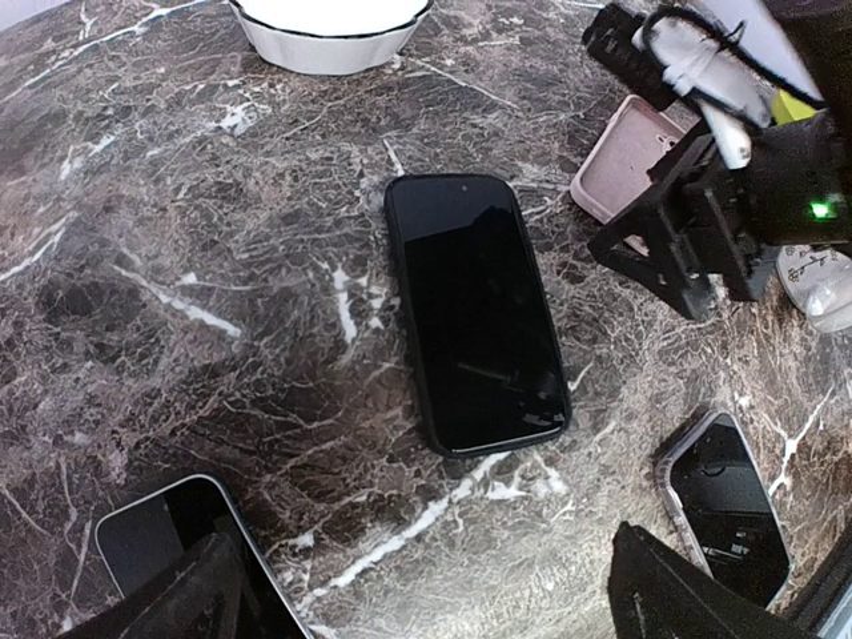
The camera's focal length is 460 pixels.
Question: Compute the position of the phone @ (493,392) relative to the camera in m. Axis convention: x right, y down, z forward.
Answer: (0.037, 0.033, 0.213)

